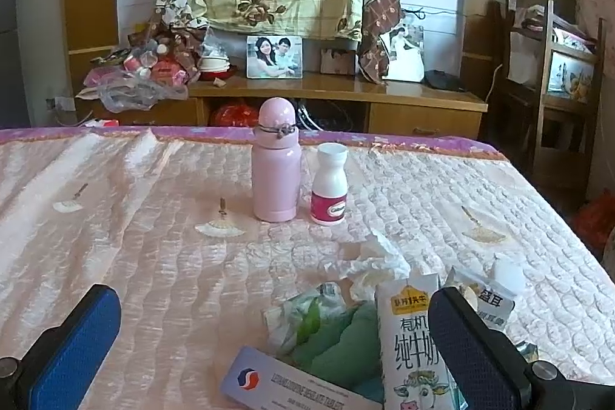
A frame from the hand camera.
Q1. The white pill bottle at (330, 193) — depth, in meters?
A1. 0.496 m from the camera.

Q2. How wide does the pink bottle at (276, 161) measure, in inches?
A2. 2.6 in or so.

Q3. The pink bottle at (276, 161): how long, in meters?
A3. Around 0.173 m, longest side.

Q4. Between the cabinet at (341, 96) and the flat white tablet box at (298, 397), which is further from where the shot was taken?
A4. The cabinet, by depth.

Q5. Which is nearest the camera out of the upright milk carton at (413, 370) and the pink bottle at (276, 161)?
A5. Pretty sure it's the upright milk carton.

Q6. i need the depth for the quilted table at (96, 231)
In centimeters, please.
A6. Estimated at 48.9 cm.

